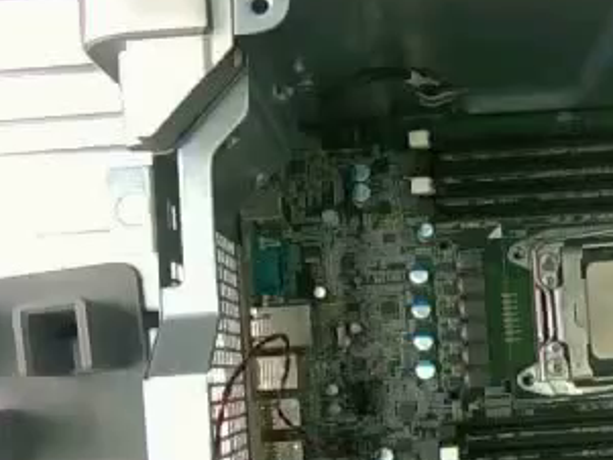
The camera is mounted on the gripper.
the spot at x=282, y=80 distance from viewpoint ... 11 inches.
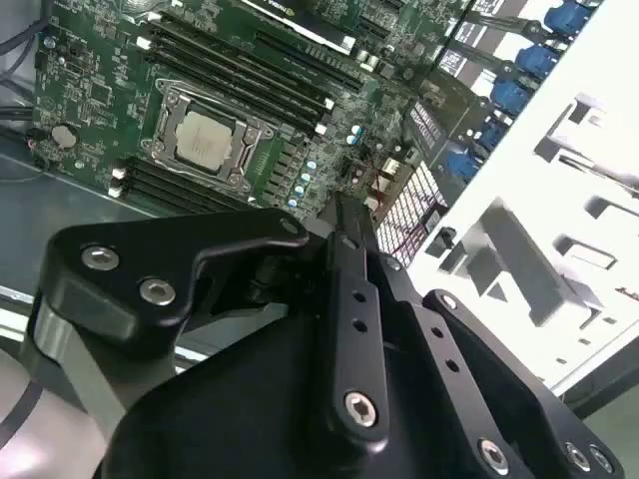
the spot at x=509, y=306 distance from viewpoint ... 18 inches.
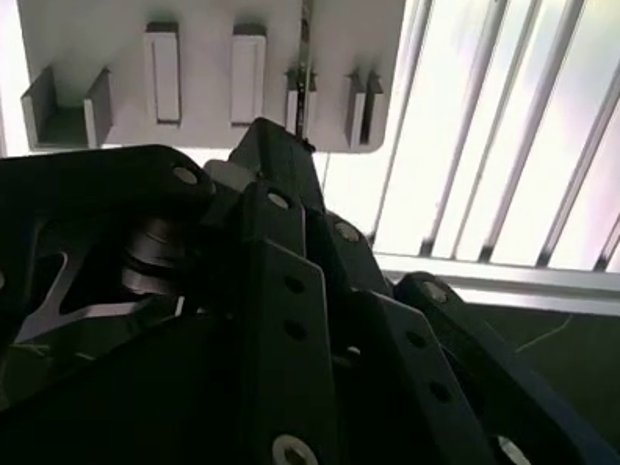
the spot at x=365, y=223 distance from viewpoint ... 16 inches.
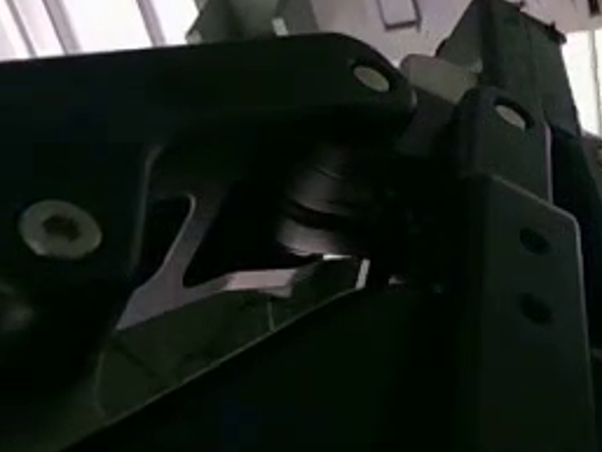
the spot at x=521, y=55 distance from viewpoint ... 6 inches.
